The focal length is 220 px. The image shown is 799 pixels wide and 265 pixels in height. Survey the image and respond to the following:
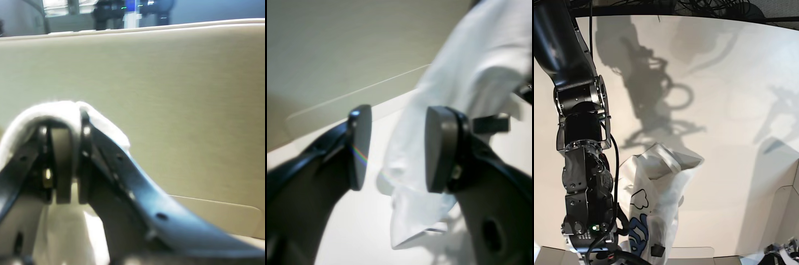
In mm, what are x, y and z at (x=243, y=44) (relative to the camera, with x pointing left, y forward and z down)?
(-155, 364, -127)

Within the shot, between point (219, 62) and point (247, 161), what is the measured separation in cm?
19.9

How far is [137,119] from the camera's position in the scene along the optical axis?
0.441 m

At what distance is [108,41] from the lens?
0.377 m

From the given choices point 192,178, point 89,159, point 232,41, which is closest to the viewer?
point 89,159

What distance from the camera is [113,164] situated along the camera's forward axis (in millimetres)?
80

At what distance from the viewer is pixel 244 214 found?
54.6cm

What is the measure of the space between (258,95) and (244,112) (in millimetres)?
33

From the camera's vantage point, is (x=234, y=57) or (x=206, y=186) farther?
(x=206, y=186)

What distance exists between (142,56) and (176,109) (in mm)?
112

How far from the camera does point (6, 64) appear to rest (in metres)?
0.398

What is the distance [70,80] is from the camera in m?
0.410

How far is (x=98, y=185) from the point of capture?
0.085 meters

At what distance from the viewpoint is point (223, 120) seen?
42.5 cm

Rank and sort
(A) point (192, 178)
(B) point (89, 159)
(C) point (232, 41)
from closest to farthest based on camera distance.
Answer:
(B) point (89, 159), (C) point (232, 41), (A) point (192, 178)

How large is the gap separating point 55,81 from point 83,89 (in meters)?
0.058

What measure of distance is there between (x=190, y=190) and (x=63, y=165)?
472 mm

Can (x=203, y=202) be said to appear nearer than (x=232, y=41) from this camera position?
No

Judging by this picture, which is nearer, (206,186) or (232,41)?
(232,41)

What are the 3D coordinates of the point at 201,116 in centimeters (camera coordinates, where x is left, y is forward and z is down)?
(-11.5, 42.5, -2.8)

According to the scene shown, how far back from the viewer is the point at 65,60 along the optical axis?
1.291 feet

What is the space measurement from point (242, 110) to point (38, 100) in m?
0.370

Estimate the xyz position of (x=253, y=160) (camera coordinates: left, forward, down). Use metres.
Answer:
(-0.215, 0.461, 0.052)
